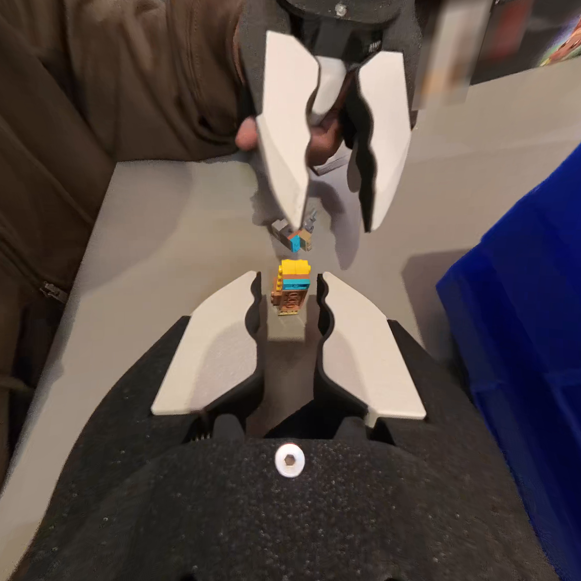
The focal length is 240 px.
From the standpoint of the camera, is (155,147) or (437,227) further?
(155,147)

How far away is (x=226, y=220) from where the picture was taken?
0.232 m

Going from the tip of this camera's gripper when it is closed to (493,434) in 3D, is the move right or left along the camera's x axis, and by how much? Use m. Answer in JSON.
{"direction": "right", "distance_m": 0.101}

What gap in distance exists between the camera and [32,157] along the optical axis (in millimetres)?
187

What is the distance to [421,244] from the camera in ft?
0.675

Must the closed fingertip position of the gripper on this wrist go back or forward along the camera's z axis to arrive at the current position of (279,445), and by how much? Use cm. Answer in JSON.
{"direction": "back", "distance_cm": 9.2}

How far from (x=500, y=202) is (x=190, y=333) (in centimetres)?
27.5

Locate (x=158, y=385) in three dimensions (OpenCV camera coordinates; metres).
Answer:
(-0.037, 0.026, 0.068)

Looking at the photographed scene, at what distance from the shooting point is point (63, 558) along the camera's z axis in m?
0.038

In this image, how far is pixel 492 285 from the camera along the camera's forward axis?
123mm

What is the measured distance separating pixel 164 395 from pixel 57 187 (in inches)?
9.42

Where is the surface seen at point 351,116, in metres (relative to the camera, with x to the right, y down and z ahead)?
(0.035, -0.099, 0.139)

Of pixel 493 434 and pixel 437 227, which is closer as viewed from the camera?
pixel 493 434

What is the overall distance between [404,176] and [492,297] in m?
0.164

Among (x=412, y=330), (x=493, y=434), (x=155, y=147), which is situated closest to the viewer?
(x=493, y=434)

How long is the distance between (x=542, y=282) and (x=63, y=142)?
13.66 inches

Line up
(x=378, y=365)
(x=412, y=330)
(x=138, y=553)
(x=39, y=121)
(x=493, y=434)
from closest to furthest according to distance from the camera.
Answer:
(x=138, y=553)
(x=378, y=365)
(x=493, y=434)
(x=412, y=330)
(x=39, y=121)

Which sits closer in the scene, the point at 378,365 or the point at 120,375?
the point at 378,365

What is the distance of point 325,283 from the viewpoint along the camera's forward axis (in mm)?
116

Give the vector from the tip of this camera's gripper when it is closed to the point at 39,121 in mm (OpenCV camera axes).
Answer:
(-206, -130, 56)

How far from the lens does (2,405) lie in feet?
0.497

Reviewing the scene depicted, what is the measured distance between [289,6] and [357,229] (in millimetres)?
143

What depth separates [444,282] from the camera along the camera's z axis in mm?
150

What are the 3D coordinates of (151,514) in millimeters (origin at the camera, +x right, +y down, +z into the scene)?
(-24, 39, 42)

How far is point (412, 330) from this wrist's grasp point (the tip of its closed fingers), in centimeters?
10.2

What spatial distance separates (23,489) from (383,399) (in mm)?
230

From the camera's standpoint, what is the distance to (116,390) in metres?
0.066
